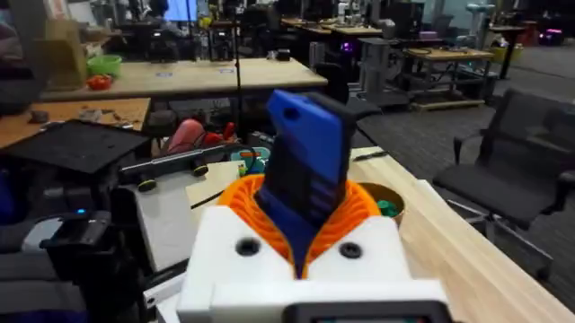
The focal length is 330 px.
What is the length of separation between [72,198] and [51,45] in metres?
1.157

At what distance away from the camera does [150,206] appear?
0.357 m

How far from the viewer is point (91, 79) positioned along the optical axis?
2.141 m

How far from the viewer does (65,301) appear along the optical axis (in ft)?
1.414

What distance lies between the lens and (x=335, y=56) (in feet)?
15.878

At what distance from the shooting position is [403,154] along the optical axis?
2853 mm

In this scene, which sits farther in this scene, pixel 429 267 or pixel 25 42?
pixel 25 42

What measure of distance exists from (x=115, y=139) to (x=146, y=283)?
961 mm

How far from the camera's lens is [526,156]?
5.825 ft

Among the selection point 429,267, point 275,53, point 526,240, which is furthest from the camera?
point 275,53

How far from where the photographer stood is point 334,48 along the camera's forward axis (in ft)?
16.726

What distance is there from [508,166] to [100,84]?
2.519 metres

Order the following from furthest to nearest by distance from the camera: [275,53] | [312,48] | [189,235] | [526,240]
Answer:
[312,48], [275,53], [526,240], [189,235]

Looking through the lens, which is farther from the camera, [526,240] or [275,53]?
[275,53]

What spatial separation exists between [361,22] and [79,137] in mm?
4807

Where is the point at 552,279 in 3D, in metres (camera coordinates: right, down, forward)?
(1.361, 0.640, 1.706)

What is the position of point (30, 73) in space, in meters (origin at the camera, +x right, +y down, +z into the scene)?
(-1.295, -0.418, 1.633)

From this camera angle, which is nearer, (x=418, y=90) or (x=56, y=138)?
(x=56, y=138)

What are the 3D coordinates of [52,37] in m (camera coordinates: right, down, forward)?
(-1.507, -0.758, 2.072)

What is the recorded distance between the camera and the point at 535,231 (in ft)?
6.734

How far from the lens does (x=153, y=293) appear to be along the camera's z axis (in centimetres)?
35.1

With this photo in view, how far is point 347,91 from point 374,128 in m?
1.070

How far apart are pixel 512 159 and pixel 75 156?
208.9 cm
